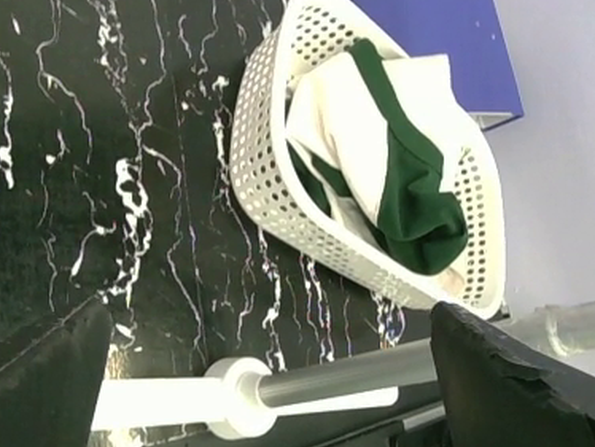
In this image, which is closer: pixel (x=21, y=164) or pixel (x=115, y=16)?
Pixel (x=21, y=164) is closer.
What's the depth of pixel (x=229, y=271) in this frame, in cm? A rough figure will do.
Roughly 50 cm from the viewpoint.
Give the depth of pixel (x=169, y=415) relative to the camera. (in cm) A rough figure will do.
Looks like 41 cm.
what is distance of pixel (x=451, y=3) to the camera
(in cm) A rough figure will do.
Roughly 84 cm.
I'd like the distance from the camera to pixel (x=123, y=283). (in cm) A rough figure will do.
Pixel (x=123, y=283) sits about 43 cm away.
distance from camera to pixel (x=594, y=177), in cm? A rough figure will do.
Roughly 87 cm.
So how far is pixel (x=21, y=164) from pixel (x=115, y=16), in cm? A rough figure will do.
Close to 16 cm.
